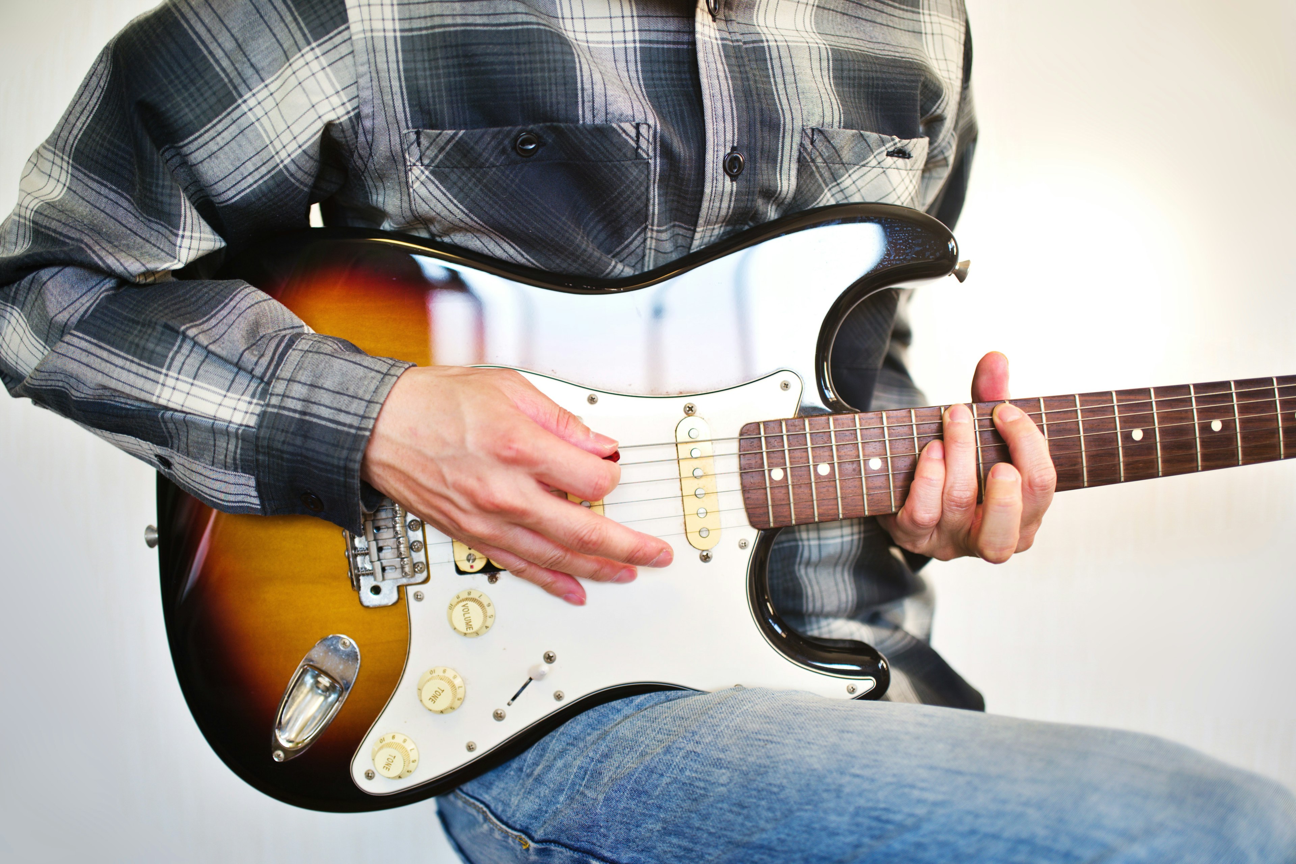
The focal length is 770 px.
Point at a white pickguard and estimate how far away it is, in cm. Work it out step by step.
Location: (612, 617)
Opposite edges: (363, 788), (799, 403)
Apparent size = √((799 - 363)² + (788 - 403)²) = 582 px
Actual size ≈ 33.5 cm
Depth = focal length × actual size / apparent size = 770 × 33.5 / 582 = 44.3 cm
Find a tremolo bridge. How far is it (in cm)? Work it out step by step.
Location: (386, 555)
Opposite edges: (370, 605), (401, 507)
Apparent size = √((401 - 370)² + (605 - 507)²) = 103 px
Actual size ≈ 5.8 cm
Depth = focal length × actual size / apparent size = 770 × 5.8 / 103 = 43.4 cm
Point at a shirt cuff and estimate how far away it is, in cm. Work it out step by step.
Location: (320, 429)
Opposite edges: (299, 512), (344, 341)
Apparent size = √((344 - 299)² + (512 - 341)²) = 177 px
Actual size ≈ 9.1 cm
Depth = focal length × actual size / apparent size = 770 × 9.1 / 177 = 39.6 cm
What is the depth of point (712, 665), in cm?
44.7
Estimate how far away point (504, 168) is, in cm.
46.8
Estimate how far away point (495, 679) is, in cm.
43.5
